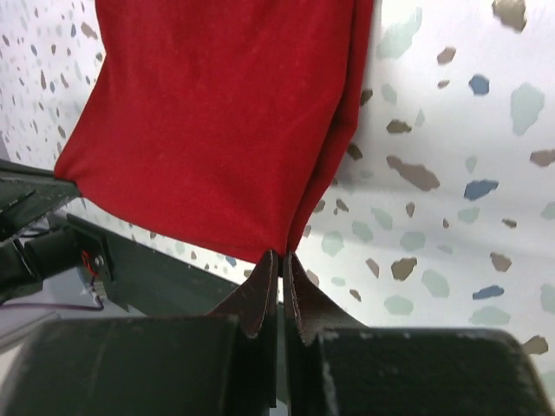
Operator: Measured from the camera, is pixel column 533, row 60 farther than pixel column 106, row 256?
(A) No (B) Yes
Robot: (A) No
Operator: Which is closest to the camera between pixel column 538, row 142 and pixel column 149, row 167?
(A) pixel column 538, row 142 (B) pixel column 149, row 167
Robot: (A) pixel column 538, row 142
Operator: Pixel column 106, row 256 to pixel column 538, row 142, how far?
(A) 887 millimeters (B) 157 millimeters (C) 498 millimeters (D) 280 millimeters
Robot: (C) 498 millimeters
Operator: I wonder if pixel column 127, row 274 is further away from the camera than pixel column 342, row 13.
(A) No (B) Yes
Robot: (B) Yes
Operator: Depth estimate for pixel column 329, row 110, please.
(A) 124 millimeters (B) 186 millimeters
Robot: (B) 186 millimeters
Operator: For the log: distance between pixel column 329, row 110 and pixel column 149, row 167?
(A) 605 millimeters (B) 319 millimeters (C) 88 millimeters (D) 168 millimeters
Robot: (D) 168 millimeters
